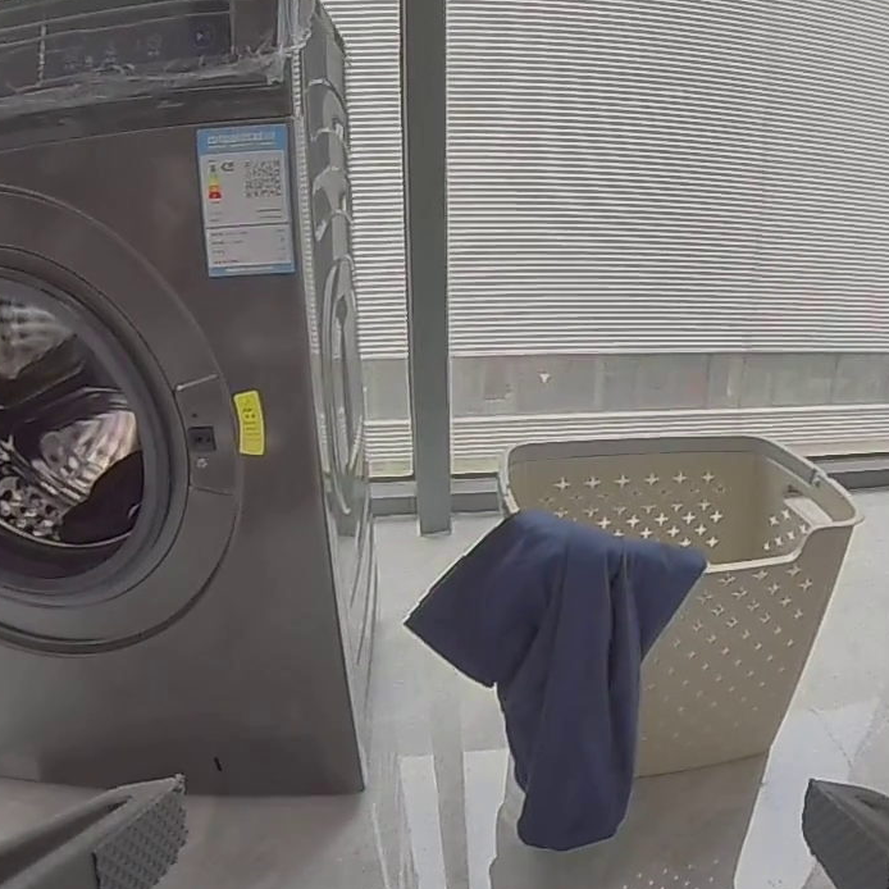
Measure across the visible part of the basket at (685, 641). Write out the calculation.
Real span ≈ 41.4 cm
Edge pixels: (677, 437), (691, 767)
Apparent span = sqrt((691 - 677)^2 + (767 - 437)^2) = 330 px
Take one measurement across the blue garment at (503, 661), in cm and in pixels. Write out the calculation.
Real span ≈ 22.1 cm
Edge pixels: (417, 634), (639, 706)
Apparent span = sqrt((639 - 417)^2 + (706 - 634)^2) = 233 px
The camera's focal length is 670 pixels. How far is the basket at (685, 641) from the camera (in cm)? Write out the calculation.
Distance = focal length * real span / apparent span = 670 * 41.4 / 330 = 84.1 cm
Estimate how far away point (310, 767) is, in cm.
69.0
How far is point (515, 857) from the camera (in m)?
0.653
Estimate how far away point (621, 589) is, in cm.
57.7
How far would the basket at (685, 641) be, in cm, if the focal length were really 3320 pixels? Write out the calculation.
Distance = focal length * real span / apparent span = 3320 * 41.4 / 330 = 416.5 cm
